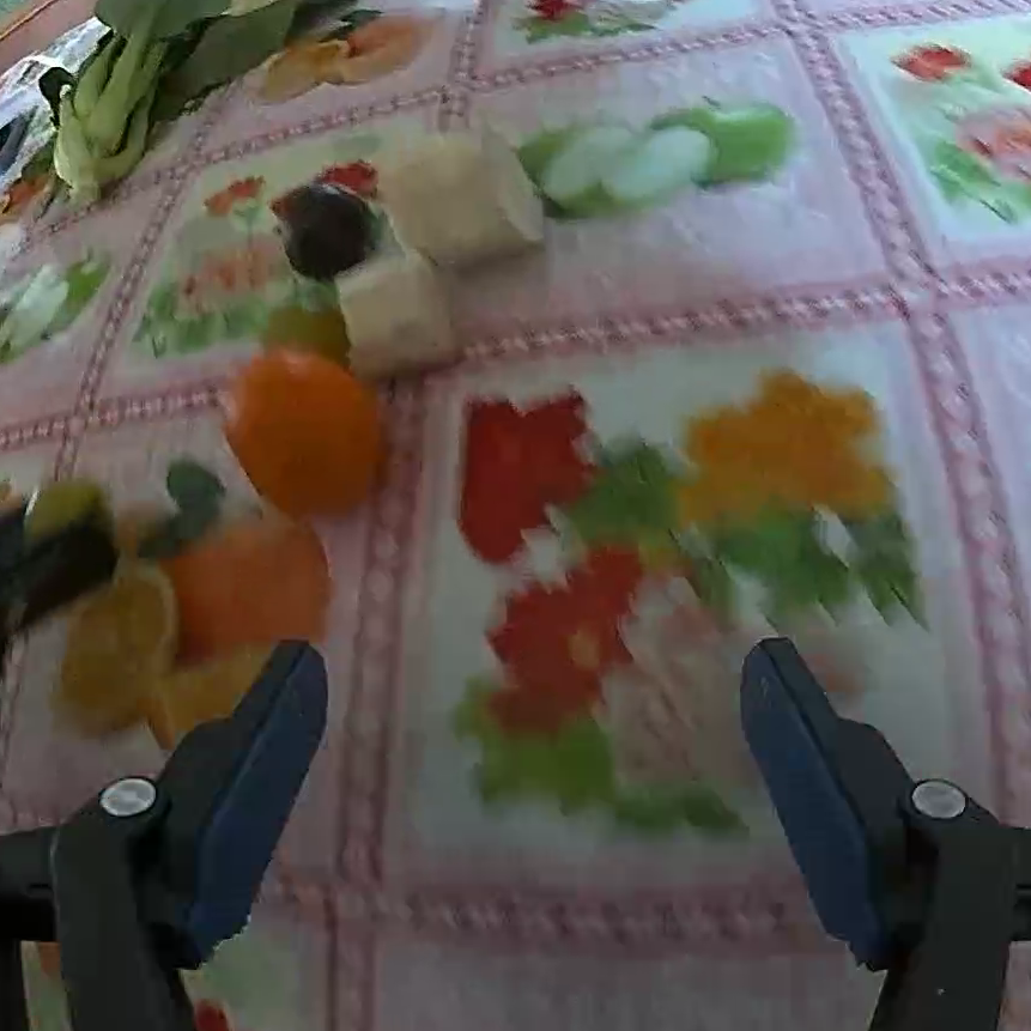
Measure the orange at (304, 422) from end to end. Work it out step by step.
Real size ≈ 3.5 cm
Edges: (304, 352), (304, 515)
Size in the image = 515 − 352 = 163 px
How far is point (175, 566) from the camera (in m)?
0.170
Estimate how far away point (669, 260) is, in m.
0.172
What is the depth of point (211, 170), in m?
0.257
